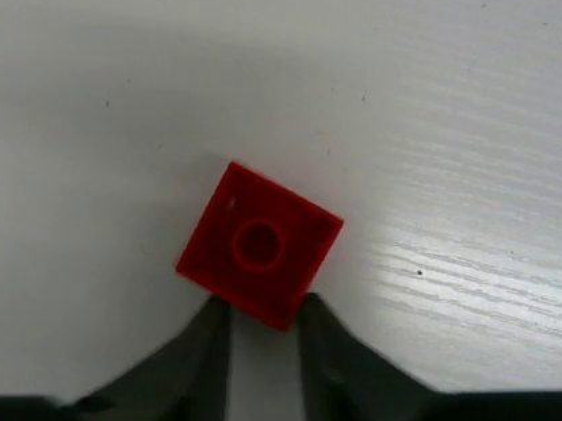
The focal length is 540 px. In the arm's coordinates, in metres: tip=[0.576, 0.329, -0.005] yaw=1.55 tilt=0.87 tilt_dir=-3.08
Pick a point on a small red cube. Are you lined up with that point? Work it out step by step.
Small red cube: pixel (259, 244)
Where the gripper would land if lowered vertically: (263, 301)
Error right in the image ≈ 0.001 m
Error up in the image ≈ 0.017 m
Image right, in the arm's axes = (cos(yaw), sin(yaw)) = (cos(1.55), sin(1.55)) = (0.021, 1.000)
Image up, in the arm's axes = (-sin(yaw), cos(yaw)) = (-1.000, 0.021)
Move = error right * image right + error up * image up = 0.001 * (0.021, 1.000) + 0.017 * (-1.000, 0.021) = (-0.017, 0.001) m
Goal = tip + move = (0.576, 0.329) + (-0.017, 0.001) = (0.559, 0.330) m
Length of the move = sqrt((-0.017)^2 + 0.001^2) = 0.017 m
Lined up (within 0.02 m)? 0.017 < 0.02, so yes
